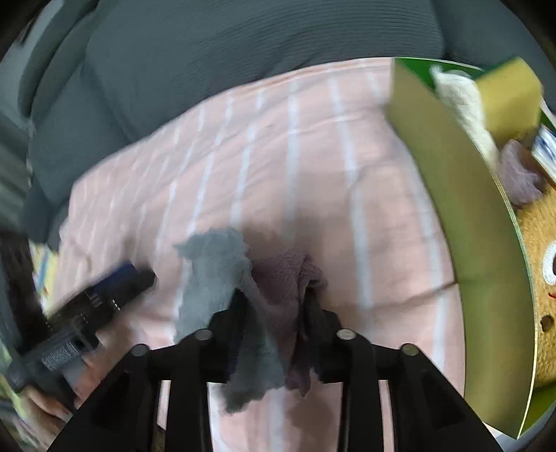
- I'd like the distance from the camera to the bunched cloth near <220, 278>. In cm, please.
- 13.5 cm from the camera.
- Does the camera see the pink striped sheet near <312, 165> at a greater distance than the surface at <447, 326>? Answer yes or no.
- yes
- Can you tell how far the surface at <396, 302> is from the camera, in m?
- About 0.119 m from the camera.
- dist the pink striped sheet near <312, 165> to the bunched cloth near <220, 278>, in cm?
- Roughly 12.9 cm in a straight line.
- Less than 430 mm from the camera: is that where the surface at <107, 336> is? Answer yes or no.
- yes
